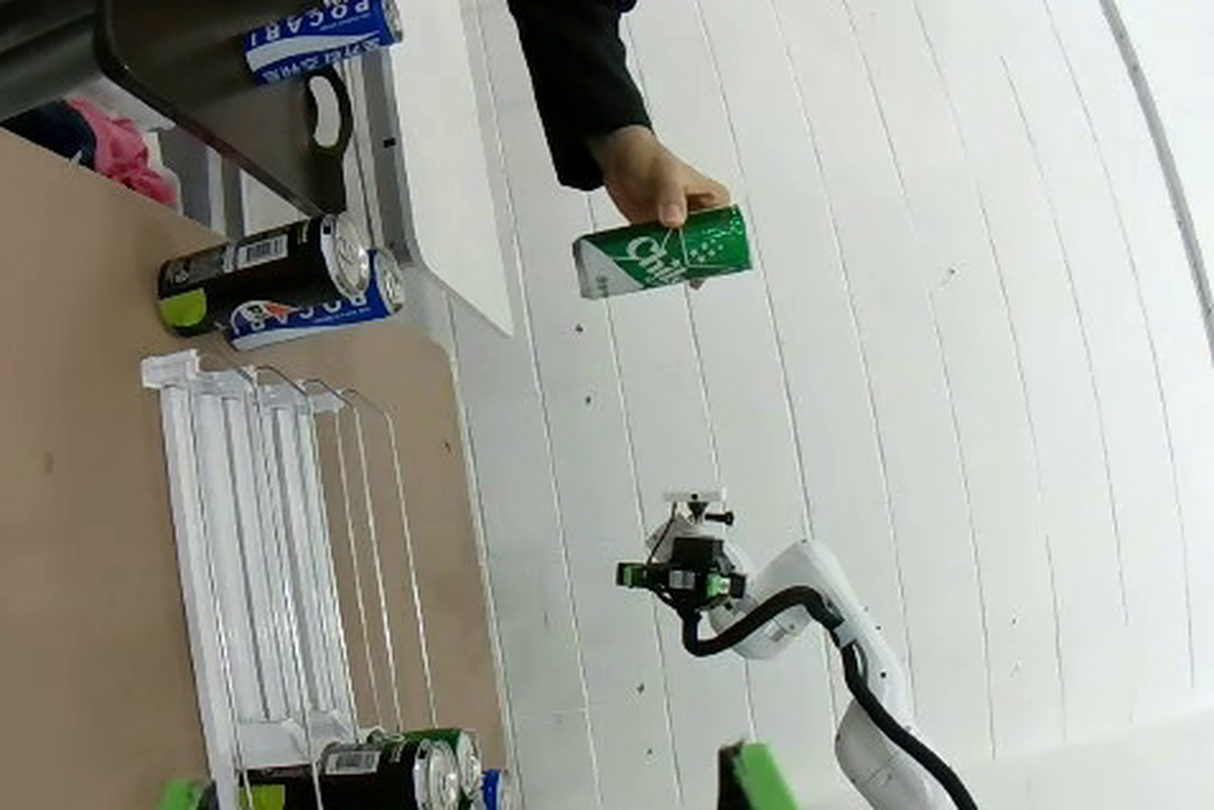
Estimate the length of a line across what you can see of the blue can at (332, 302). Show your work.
Real span ≈ 13.3 cm
Opposite edges: (232, 345), (399, 275)
Span in pixels = √((399 − 232)² + (345 − 275)²) = 181 px
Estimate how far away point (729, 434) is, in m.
2.076
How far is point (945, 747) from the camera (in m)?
1.928
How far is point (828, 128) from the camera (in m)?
2.045
